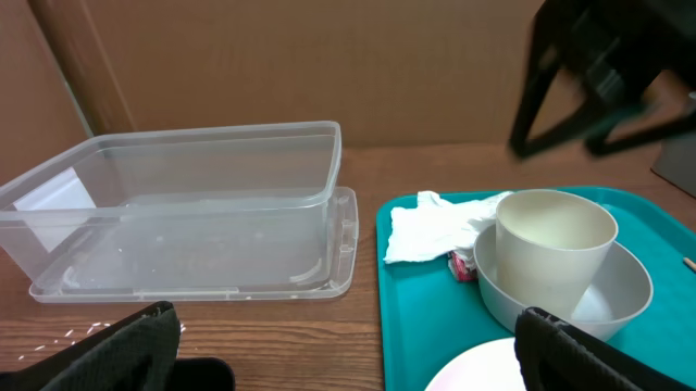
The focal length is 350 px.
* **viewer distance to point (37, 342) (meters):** 0.301
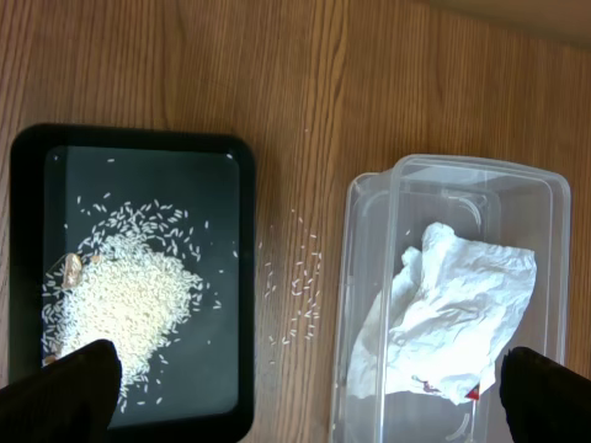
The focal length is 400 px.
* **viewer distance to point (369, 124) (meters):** 0.429
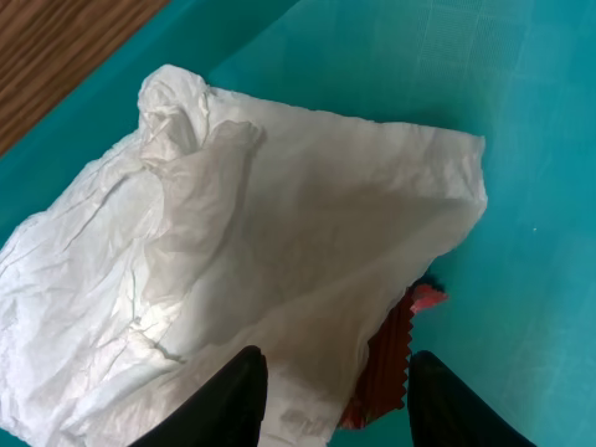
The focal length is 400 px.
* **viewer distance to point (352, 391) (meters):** 0.115
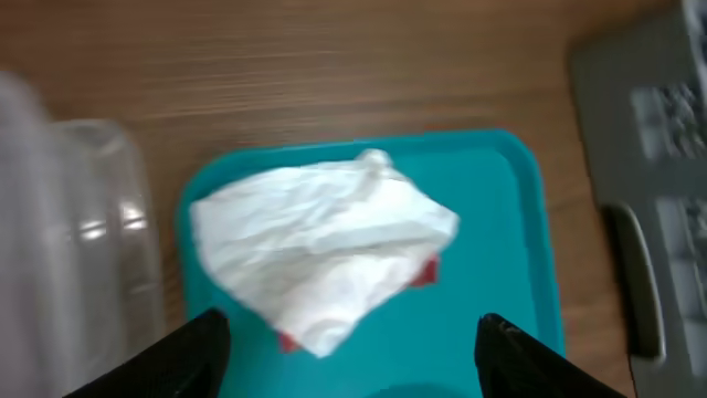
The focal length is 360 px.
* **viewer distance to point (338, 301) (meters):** 0.257
